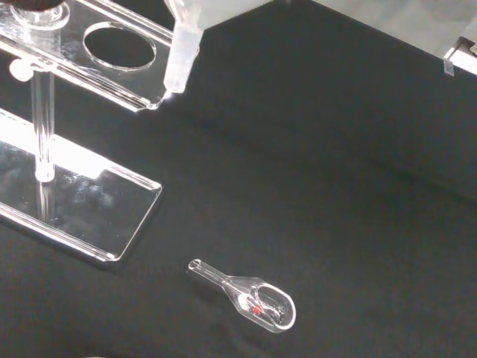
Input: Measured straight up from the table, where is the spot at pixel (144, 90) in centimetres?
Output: Roughly 18.4cm.
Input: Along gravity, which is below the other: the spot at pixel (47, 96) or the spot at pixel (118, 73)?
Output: The spot at pixel (47, 96).
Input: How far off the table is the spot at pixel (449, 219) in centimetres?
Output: Roughly 0.0cm.
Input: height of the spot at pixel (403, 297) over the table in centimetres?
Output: Roughly 0.0cm.
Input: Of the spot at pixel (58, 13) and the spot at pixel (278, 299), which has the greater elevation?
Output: The spot at pixel (58, 13).
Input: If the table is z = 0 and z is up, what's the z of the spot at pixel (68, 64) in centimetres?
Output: Roughly 18.1cm.
